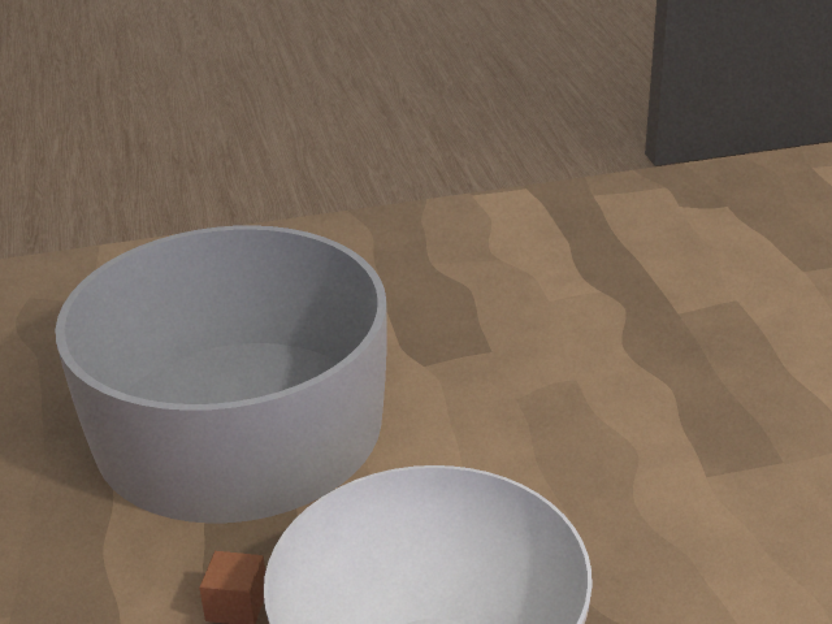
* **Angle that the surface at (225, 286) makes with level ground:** 86°
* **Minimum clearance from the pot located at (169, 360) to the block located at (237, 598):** 4 cm
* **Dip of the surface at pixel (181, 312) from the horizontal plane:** 85°
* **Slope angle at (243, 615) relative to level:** 90°
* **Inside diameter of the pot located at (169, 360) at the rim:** 17 cm
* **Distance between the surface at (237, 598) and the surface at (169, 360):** 23 cm
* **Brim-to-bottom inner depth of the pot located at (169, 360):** 8 cm
